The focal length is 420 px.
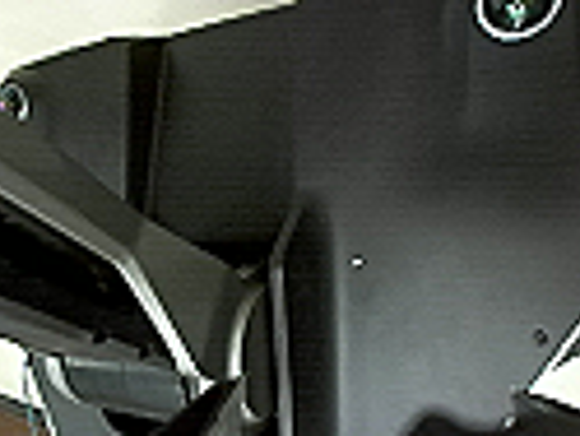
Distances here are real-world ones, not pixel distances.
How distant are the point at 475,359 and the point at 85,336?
25.3 cm

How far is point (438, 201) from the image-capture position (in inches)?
11.99

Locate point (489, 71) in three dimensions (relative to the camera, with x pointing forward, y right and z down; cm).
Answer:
(28.9, 14.1, -10.4)

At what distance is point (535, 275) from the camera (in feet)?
0.914

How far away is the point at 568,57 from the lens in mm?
268

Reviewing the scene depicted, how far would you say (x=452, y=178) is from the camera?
30.1 centimetres

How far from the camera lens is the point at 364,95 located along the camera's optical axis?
1.068 feet

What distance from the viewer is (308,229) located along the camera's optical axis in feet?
1.104

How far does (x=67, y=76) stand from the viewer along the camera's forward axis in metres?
0.487

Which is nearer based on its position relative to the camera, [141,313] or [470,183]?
[141,313]

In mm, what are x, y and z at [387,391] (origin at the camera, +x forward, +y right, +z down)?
(313, 74, 132)

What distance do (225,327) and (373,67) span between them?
22.2 centimetres

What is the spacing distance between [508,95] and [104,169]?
15.32 inches

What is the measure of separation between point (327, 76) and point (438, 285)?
0.608 feet

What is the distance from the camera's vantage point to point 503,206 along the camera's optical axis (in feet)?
0.944

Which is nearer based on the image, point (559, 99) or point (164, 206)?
point (559, 99)

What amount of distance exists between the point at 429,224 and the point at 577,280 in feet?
0.336

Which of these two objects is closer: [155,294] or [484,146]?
[155,294]

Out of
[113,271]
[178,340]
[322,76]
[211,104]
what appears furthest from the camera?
[211,104]

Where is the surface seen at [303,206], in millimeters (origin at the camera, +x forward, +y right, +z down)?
(340, 12, -9)

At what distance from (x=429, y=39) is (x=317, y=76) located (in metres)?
0.089

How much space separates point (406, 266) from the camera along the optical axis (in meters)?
0.311

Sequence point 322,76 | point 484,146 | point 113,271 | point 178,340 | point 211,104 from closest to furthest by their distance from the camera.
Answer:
point 113,271
point 178,340
point 484,146
point 322,76
point 211,104
